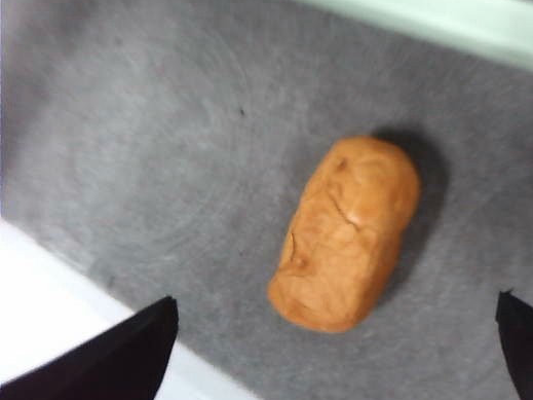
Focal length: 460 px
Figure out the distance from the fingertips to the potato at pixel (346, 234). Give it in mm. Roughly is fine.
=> 73
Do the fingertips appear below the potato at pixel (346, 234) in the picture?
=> yes
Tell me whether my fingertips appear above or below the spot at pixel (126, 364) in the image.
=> above
